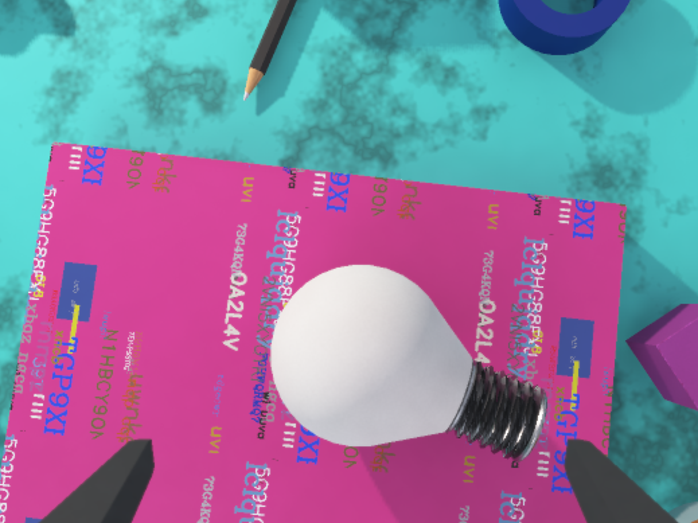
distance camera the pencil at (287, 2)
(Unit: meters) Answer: about 0.263 m
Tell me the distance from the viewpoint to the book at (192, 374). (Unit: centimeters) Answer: about 23.7 cm
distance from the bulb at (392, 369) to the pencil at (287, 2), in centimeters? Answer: about 16.7 cm
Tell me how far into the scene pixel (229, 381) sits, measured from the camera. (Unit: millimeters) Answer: about 237 mm
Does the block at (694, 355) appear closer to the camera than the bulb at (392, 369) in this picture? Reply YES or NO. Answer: NO
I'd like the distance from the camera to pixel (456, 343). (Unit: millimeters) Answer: about 198 mm
